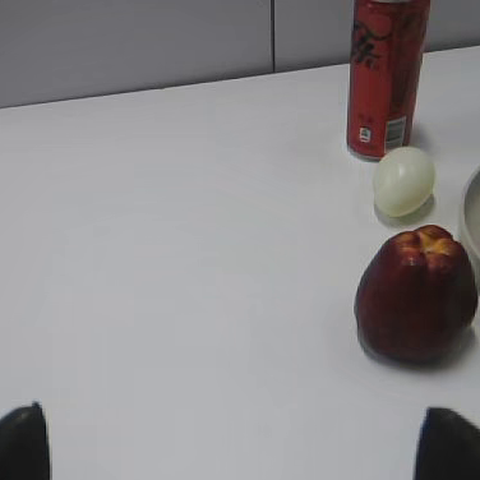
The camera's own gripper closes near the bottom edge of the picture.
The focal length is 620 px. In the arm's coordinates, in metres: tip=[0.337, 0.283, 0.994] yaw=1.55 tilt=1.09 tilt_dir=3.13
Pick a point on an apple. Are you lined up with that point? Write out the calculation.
Apple: pixel (416, 295)
Going straight down, the gripper lands: below the image
Gap right in the image ≈ 0.107 m
Gap up in the image ≈ 0.186 m
Image right, in the arm's axes = (cos(yaw), sin(yaw)) = (cos(1.55), sin(1.55)) = (0.021, 1.000)
Image up, in the arm's axes = (-sin(yaw), cos(yaw)) = (-1.000, 0.021)
Move = gap right × image right + gap up × image up = 0.107 × (0.021, 1.000) + 0.186 × (-1.000, 0.021) = (-0.184, 0.111) m
New position = tip + move = (0.337, 0.283) + (-0.184, 0.111) = (0.153, 0.394) m
Distance to move = √((-0.184)² + 0.111²) = 0.215 m
Lined up (within 0.02 m)? 0.215 ≥ 0.02, so no
